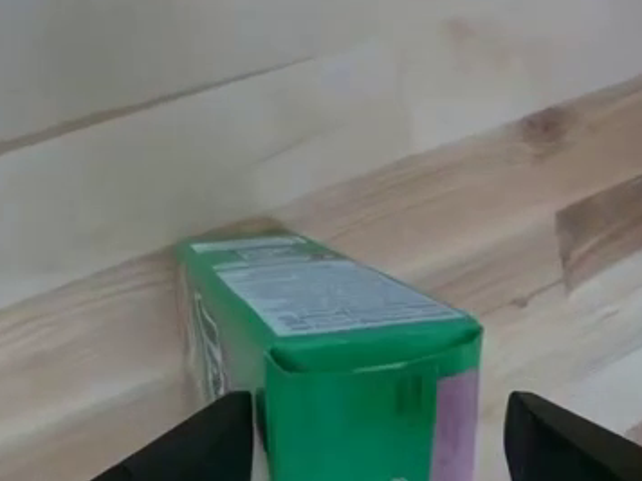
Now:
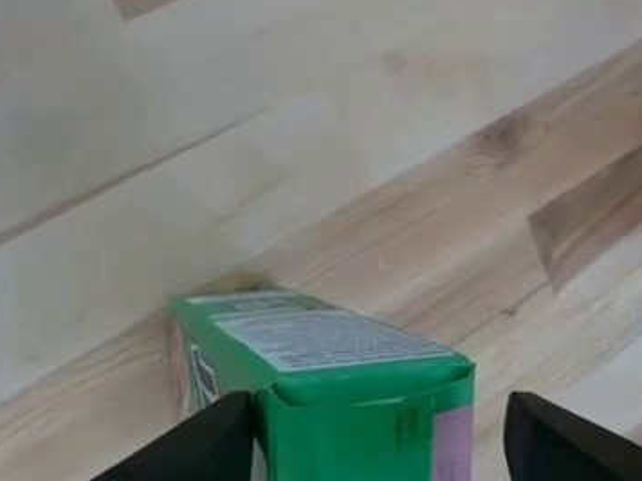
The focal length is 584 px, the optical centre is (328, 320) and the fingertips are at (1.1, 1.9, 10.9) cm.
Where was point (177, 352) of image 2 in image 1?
[183, 292]
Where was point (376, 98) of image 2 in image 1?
[433, 64]
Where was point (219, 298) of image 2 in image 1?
[227, 244]
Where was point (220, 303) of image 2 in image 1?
[227, 251]
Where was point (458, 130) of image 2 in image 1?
[508, 112]
